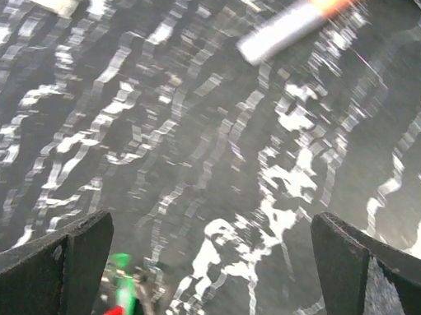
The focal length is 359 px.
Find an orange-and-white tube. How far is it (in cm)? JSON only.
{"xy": [302, 18], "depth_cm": 31.2}
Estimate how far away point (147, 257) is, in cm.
31.4
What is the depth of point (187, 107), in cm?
34.6
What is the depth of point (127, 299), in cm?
28.1
